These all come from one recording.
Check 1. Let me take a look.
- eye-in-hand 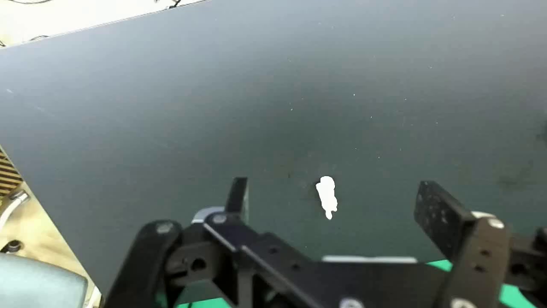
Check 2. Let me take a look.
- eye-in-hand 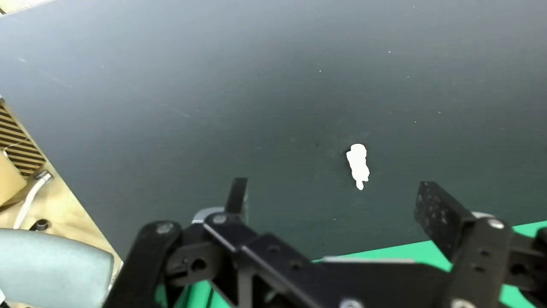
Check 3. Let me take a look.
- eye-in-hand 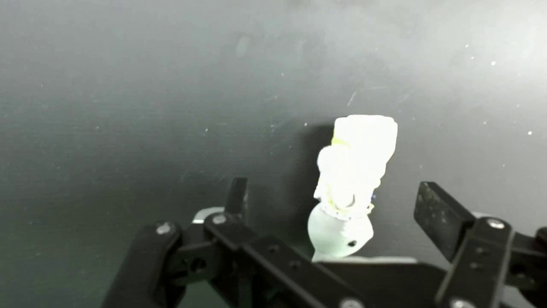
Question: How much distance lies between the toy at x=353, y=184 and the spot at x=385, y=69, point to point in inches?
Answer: about 2.7 inches

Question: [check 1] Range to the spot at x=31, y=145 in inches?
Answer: about 24.5 inches

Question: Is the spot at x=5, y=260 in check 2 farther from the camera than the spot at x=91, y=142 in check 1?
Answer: yes

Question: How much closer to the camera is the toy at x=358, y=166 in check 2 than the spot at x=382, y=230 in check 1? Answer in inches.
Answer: 4.9 inches

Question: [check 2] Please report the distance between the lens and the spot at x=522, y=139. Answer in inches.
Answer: about 24.8 inches

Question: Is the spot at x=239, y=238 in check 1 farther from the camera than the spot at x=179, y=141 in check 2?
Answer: no

